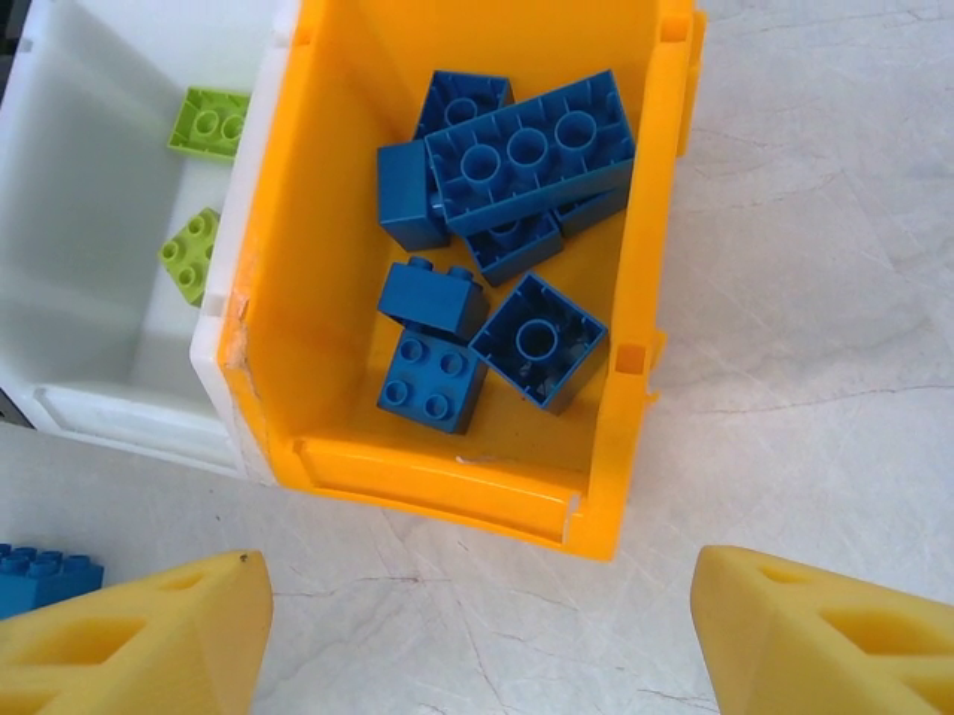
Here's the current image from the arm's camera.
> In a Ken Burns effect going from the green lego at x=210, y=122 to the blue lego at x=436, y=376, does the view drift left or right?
Right.
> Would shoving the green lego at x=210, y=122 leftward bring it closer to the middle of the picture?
No.
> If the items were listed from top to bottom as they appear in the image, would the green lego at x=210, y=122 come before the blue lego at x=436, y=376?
Yes.
